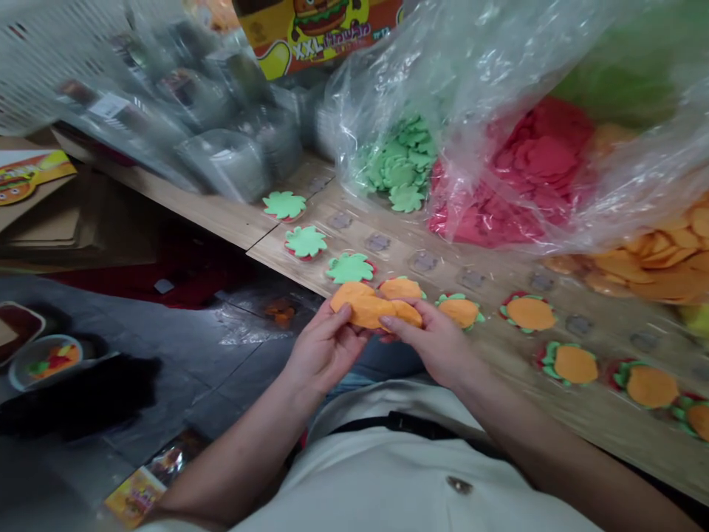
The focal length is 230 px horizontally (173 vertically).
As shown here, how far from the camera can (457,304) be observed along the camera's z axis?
0.34 metres

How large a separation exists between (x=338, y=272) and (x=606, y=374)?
0.41 metres

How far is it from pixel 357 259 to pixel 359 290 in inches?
3.96

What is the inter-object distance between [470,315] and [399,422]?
19.7 cm

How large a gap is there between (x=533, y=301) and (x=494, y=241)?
13.1 centimetres

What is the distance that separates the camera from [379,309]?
26.7 centimetres

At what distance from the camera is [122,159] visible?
16.67 inches

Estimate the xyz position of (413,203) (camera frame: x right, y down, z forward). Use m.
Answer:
(0.104, -0.149, 0.427)

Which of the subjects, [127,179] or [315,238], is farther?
[127,179]

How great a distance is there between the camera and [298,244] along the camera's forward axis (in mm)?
356

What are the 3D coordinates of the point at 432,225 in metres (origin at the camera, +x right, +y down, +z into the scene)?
(0.129, -0.090, 0.398)

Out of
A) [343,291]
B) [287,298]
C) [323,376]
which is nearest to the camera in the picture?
[323,376]

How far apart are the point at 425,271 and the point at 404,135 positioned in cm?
30.8

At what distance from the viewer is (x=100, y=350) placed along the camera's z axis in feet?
3.17

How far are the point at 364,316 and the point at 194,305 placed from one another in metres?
1.01

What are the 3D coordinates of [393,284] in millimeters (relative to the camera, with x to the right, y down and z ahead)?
(56, 37, 343)

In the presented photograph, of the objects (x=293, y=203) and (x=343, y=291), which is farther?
(x=293, y=203)

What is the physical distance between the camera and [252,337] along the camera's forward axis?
1004mm

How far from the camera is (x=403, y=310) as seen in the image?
0.918ft

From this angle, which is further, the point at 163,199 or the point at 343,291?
the point at 163,199

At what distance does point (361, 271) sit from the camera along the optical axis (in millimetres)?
352

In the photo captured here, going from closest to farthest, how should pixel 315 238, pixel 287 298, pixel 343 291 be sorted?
pixel 343 291 → pixel 315 238 → pixel 287 298

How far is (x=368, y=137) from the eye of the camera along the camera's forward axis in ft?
1.21
